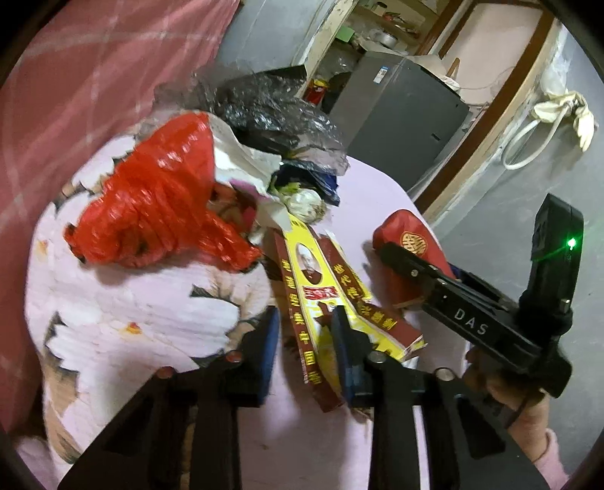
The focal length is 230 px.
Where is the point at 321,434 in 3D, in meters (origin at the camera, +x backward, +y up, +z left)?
(-0.113, -0.114, -0.011)

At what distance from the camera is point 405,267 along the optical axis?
0.168 metres

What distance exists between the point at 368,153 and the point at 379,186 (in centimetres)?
75.4

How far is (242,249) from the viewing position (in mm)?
148

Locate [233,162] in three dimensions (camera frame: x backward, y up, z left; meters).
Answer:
(-0.170, 0.074, 0.056)

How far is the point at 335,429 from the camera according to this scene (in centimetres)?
11.8

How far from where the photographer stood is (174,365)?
0.354ft

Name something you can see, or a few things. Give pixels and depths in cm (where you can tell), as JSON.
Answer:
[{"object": "flattened yellow seasoning box", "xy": [313, 264], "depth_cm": 16.2}, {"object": "red plastic bag", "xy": [162, 196]}]

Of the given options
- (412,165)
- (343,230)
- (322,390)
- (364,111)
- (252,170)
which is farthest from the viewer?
(412,165)

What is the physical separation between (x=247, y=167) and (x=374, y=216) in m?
0.190

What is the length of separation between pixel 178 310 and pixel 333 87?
162.1 cm

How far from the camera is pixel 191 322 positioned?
126 millimetres

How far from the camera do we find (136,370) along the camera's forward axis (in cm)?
9.3

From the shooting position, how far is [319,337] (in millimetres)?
123

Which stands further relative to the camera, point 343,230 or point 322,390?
point 343,230

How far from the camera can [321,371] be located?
0.109 m

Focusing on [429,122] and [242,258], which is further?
[429,122]

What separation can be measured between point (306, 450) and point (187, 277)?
5.31 inches
